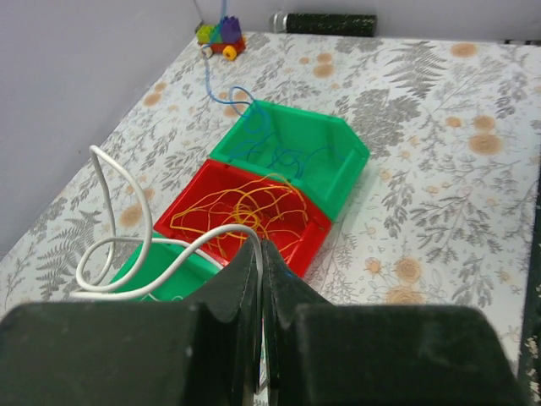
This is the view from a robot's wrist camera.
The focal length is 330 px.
Seen from the camera, point (263, 175) lies at a depth of 407 millimeters.
From the lens, point (357, 77) is about 588 millimeters away.
The camera's distance to point (308, 365) comes out to 32 millimeters.
The scene depth at point (457, 154) is 455 millimeters.
Measured from the camera, point (30, 156) sits behind point (204, 251) by 193 millimeters.
As the crow flies, point (357, 77) to point (30, 156) is 585 millimeters.
distance from point (204, 251) to point (308, 365) is roughly 344 millimeters
